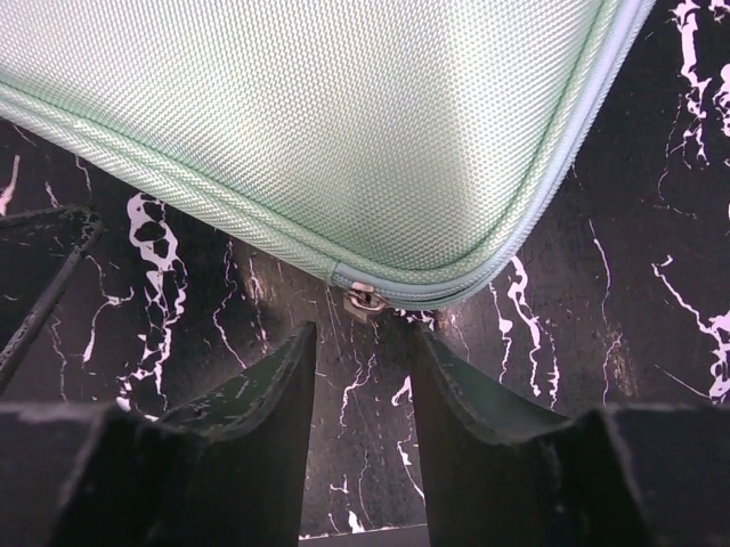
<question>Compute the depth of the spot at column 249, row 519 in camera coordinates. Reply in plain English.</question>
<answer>68 mm or so.</answer>
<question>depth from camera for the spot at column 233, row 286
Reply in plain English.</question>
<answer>It's about 239 mm away.</answer>
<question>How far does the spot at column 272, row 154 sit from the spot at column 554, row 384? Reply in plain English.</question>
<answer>Around 184 mm.</answer>
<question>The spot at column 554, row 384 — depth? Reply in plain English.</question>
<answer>I'd say 231 mm.</answer>
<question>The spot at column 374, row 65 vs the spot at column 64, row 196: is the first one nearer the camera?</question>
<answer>yes</answer>
